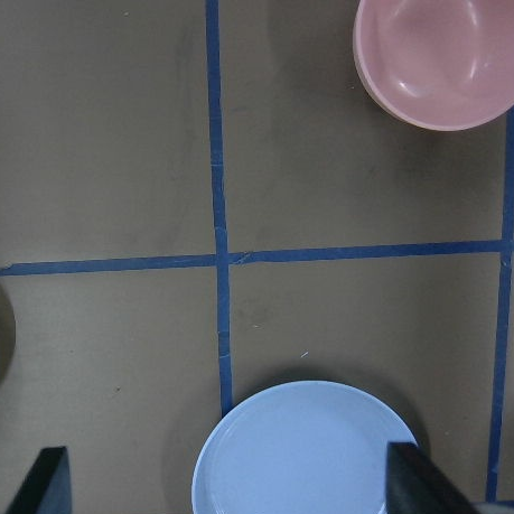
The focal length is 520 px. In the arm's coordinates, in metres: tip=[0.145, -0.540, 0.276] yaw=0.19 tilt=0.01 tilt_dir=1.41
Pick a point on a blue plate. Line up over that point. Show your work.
Blue plate: at (291, 465)
Where the gripper would land: (199, 304)
Gap right in the picture ~ 0.080 m
Gap up in the picture ~ -0.148 m
Picture right, in the arm's axes = (cos(yaw), sin(yaw)) = (cos(0.19), sin(0.19)) = (0.982, 0.189)
Picture up, in the arm's axes = (-sin(yaw), cos(yaw)) = (-0.189, 0.982)
Move = gap right * picture right + gap up * picture up = 0.080 * (0.982, 0.189) + (-0.148) * (-0.189, 0.982) = (0.107, -0.130) m
New position = tip + move = (0.145, -0.540) + (0.107, -0.130) = (0.252, -0.670) m
Distance to move = sqrt(0.107**2 + (-0.130)**2) = 0.168 m
Lined up already (within 0.02 m)? 0.168 >= 0.02, so no
